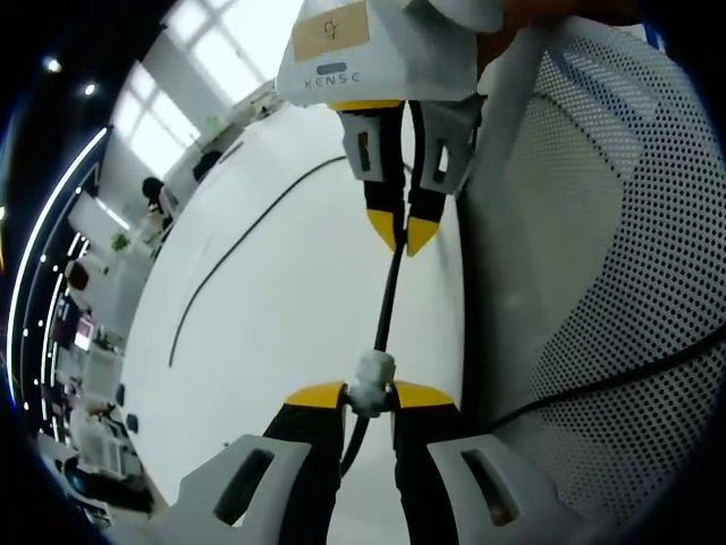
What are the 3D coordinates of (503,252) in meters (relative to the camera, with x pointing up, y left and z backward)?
(0.022, -0.132, -0.206)

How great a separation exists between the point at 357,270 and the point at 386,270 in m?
0.04

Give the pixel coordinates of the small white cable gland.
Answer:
[372,377]

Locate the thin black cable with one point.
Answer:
[388,294]

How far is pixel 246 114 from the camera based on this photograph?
181.8cm

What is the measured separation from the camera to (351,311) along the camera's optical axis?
258 mm

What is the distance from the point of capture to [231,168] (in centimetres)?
79.2

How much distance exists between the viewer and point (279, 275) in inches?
13.20

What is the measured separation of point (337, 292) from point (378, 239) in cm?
8.2

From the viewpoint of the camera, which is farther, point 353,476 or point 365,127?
point 353,476

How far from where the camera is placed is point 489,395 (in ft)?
0.54

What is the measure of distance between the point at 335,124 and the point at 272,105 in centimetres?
93.9

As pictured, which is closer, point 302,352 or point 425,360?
point 425,360

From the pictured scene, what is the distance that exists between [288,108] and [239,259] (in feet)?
3.40

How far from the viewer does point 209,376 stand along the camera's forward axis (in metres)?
0.30

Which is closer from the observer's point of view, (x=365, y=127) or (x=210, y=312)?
(x=365, y=127)

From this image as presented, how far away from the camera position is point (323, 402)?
3.47 inches

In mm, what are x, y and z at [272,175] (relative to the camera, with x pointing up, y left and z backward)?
(252, 237, -535)

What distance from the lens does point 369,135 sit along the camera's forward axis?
0.13 metres
